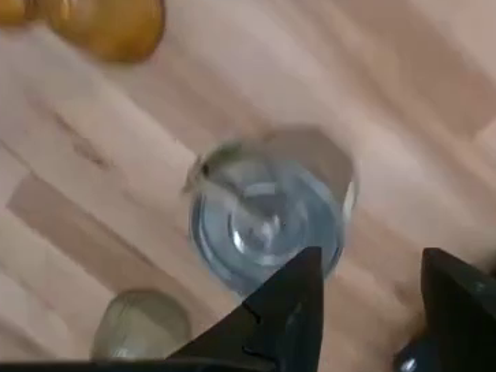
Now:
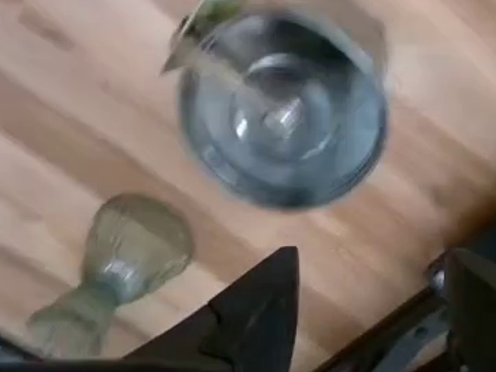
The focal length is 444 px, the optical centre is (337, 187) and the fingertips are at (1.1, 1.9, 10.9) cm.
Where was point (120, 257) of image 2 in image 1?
[126, 346]
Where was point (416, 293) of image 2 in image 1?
out of view
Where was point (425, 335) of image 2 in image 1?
out of view
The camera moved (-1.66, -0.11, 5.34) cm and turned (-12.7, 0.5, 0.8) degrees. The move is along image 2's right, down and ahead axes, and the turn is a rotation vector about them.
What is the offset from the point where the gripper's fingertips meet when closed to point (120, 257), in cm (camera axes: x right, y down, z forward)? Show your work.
In image 1: (126, 346)
Lens distortion: small, but the shift is too small to rely on once the turn is undone
Estimated depth ≈ 27.4 cm
Right of the camera = (x - centre x) × depth / focal length = (120 - 337) × 27.4 / 444 = -13.4 cm
Down from the camera = (y - centre y) × depth / focal length = (257 - 187) × 27.4 / 444 = 4.3 cm
From the fingertips = (right, down, depth) - fingertips = (-13.4, 4.3, 27.4) - (1.1, 1.9, 10.9) = (-14.5, 2.4, 16.5) cm
Between the fingers? no
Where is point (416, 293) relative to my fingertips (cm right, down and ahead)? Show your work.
In image 1: out of view, so can't triangulate
Estimated depth ≈ 29.3 cm
Right of the camera = (x - centre x) × depth / focal length = (416 - 337) × 29.3 / 444 = 5.2 cm
Down from the camera = (y - centre y) × depth / focal length = (293 - 187) × 29.3 / 444 = 7.0 cm
From the fingertips = (right, down, depth) - fingertips = (5.2, 7.0, 29.3) - (1.1, 1.9, 10.9) = (4.1, 5.1, 18.4) cm
Between the fingers? no
